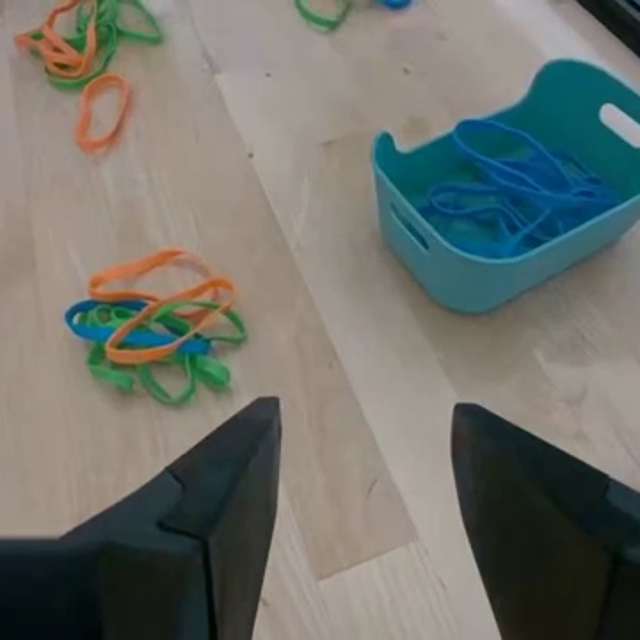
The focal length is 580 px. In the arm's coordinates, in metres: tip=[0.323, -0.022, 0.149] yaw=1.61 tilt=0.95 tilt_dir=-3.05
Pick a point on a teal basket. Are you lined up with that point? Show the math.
Teal basket: pixel (470, 283)
Going straight down, the gripper lands at: (370, 575)
Gap right in the image ≈ 0.053 m
Gap up in the image ≈ 0.122 m
Image right, in the arm's axes = (cos(yaw), sin(yaw)) = (cos(1.61), sin(1.61)) = (-0.039, 0.999)
Image up, in the arm's axes = (-sin(yaw), cos(yaw)) = (-0.999, -0.039)
Move = gap right · image right + gap up · image up = 0.053 · (-0.039, 0.999) + 0.122 · (-0.999, -0.039) = (-0.124, 0.048) m
New position = tip + move = (0.323, -0.022) + (-0.124, 0.048) = (0.199, 0.026) m
Length of the move = √((-0.124)² + 0.048²) = 0.133 m
Lined up (within 0.02 m)? 0.133 ≥ 0.02, so no
